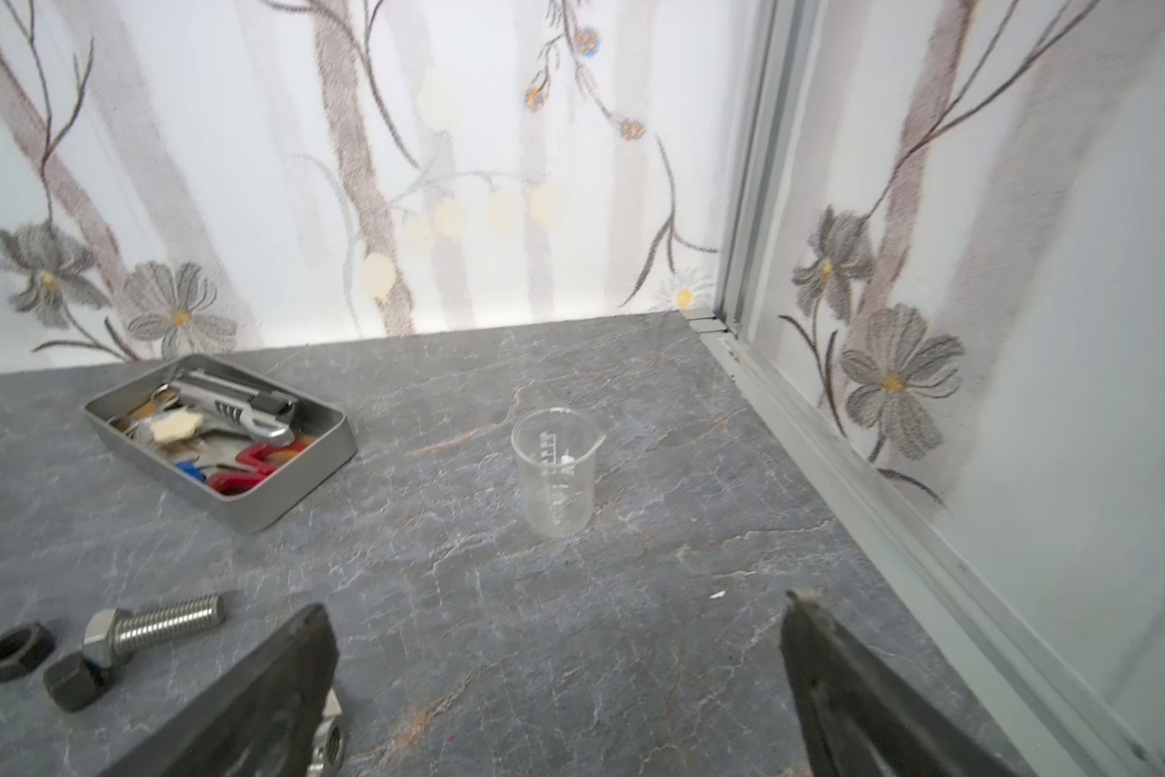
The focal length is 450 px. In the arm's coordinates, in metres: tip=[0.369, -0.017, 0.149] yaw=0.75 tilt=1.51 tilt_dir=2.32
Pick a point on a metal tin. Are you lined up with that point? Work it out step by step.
Metal tin: pixel (247, 511)
Where the gripper would land, going straight down: below the image
Gap right in the image ~ -0.187 m
Gap up in the image ~ 0.138 m
Image right, in the arm's axes = (cos(yaw), sin(yaw)) = (cos(0.75), sin(0.75)) = (0.732, 0.682)
Image up, in the arm's axes = (-sin(yaw), cos(yaw)) = (-0.682, 0.732)
Move = gap right * image right + gap up * image up = -0.187 * (0.732, 0.682) + 0.138 * (-0.682, 0.732) = (-0.231, -0.027) m
Target = tip + move = (0.369, -0.017) + (-0.231, -0.027) = (0.138, -0.044) m
Length of the move = sqrt((-0.231)**2 + (-0.027)**2) = 0.233 m
Lined up (within 0.02 m)? 0.233 >= 0.02, so no
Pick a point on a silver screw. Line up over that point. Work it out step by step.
Silver screw: pixel (118, 633)
Where the gripper would land, going straight down: below the image
Gap right in the image ~ -0.209 m
Gap up in the image ~ 0.072 m
Image right, in the arm's axes = (cos(yaw), sin(yaw)) = (cos(0.75), sin(0.75)) = (0.732, 0.682)
Image up, in the arm's axes = (-sin(yaw), cos(yaw)) = (-0.682, 0.732)
Move = gap right * image right + gap up * image up = -0.209 * (0.732, 0.682) + 0.072 * (-0.682, 0.732) = (-0.202, -0.090) m
Target = tip + move = (0.369, -0.017) + (-0.202, -0.090) = (0.167, -0.107) m
Length of the move = sqrt((-0.202)**2 + (-0.090)**2) = 0.221 m
Lined up already (within 0.02 m)? 0.221 >= 0.02, so no
